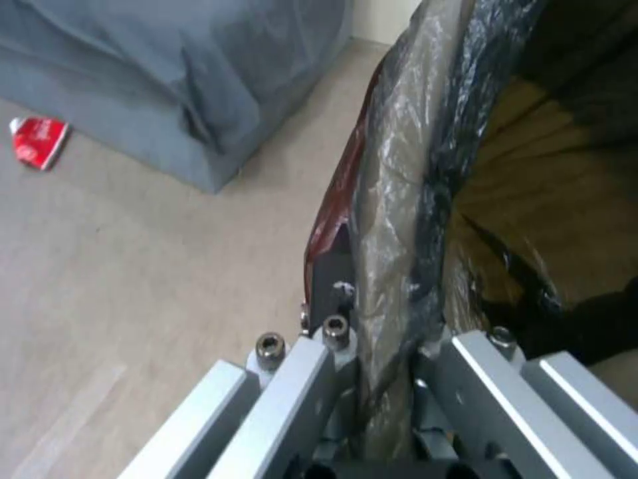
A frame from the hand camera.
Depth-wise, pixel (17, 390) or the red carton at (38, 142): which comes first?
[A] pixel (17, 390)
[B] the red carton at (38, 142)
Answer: A
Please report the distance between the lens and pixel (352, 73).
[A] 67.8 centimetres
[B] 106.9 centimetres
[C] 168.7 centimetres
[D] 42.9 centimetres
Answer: B
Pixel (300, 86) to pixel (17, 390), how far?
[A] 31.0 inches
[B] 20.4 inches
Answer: A
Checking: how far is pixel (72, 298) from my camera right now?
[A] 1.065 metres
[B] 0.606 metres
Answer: B
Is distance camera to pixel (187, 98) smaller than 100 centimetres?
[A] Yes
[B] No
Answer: A
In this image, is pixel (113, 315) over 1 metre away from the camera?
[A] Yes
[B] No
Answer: B
